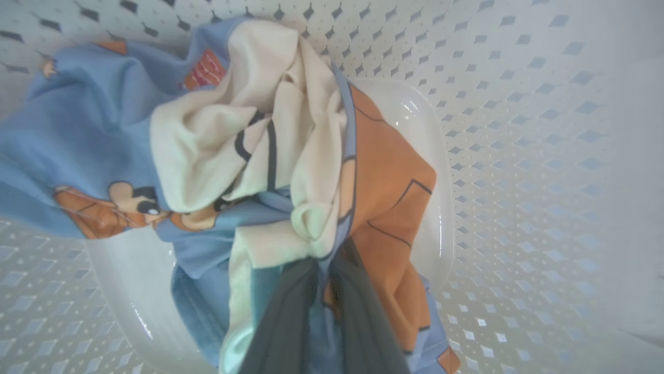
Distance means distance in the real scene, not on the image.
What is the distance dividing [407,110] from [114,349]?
8.64 inches

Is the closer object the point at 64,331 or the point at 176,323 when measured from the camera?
the point at 64,331

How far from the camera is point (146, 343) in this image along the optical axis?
0.487 ft

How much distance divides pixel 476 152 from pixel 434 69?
0.052 m

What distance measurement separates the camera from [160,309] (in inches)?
5.97

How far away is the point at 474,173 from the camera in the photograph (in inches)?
5.87

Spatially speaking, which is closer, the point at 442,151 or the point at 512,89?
the point at 512,89

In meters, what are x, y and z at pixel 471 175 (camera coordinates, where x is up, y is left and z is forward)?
(0.003, -0.084, 0.152)

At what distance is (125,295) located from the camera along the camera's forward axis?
5.67 inches

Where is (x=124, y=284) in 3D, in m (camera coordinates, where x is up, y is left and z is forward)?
(-0.061, 0.121, 0.144)

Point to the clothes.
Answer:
[234,145]

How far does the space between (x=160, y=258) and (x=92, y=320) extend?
44 mm

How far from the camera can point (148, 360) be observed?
0.487ft

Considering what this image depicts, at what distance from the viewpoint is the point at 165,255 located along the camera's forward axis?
15.3cm

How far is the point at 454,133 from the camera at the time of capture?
147 mm

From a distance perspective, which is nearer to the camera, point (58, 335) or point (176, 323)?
point (58, 335)

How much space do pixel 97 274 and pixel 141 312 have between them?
3.4 cm

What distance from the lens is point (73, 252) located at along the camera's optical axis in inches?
5.07
